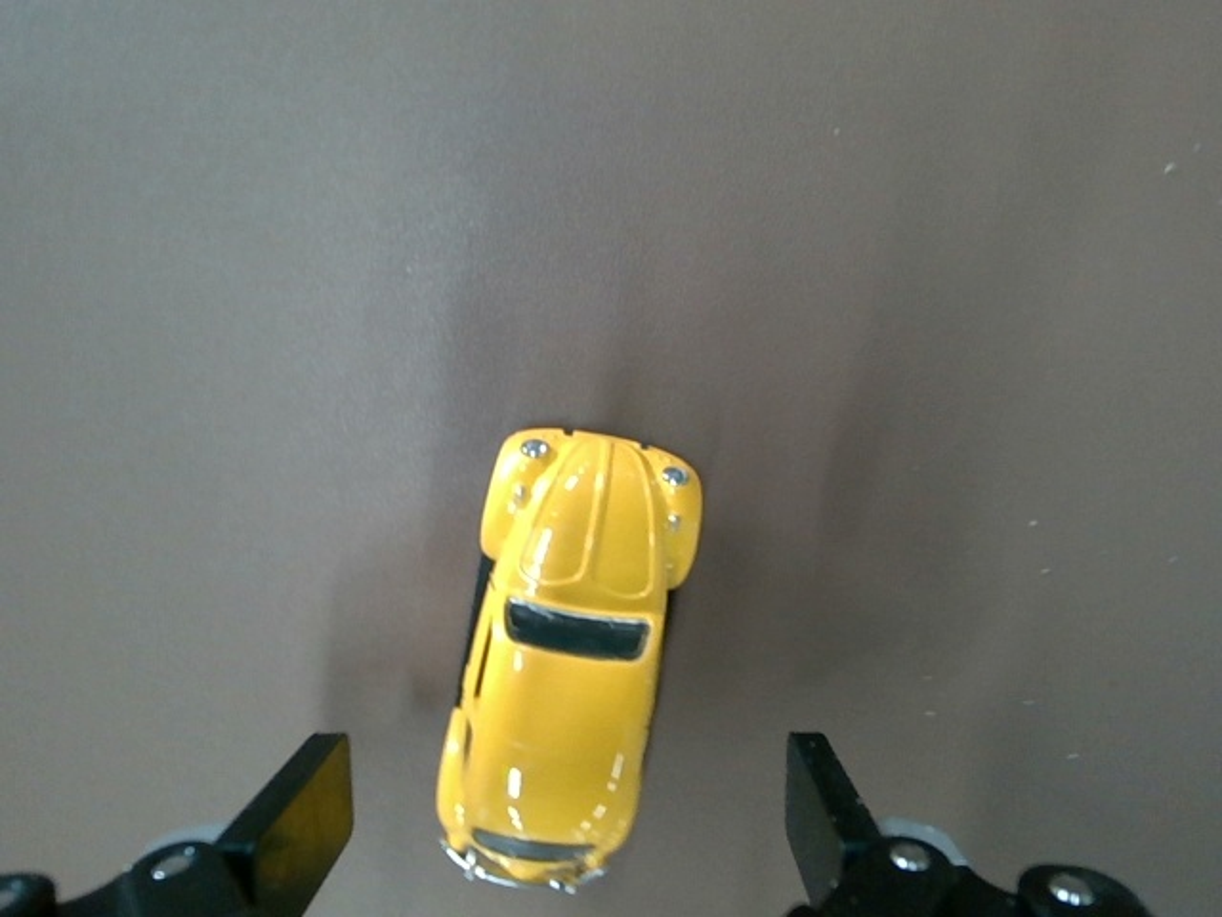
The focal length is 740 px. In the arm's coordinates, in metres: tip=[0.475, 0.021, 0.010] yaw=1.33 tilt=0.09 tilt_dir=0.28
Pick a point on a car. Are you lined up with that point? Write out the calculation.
Car: at (568, 652)
Going straight down, the gripper lands at: (570, 746)
Gap right in the image ≈ 0.001 m
Gap up in the image ≈ 0.027 m
Image right, in the arm's axes = (cos(yaw), sin(yaw)) = (cos(1.33), sin(1.33)) = (0.238, 0.971)
Image up, in the arm's axes = (-sin(yaw), cos(yaw)) = (-0.971, 0.238)
Move = gap right * image right + gap up * image up = 0.001 * (0.238, 0.971) + 0.027 * (-0.971, 0.238) = (-0.026, 0.007) m
Goal = tip + move = (0.475, 0.021) + (-0.026, 0.007) = (0.449, 0.028) m
Distance to move = sqrt((-0.026)^2 + 0.007^2) = 0.027 m
Lined up (within 0.02 m)? 0.027 >= 0.02, so no
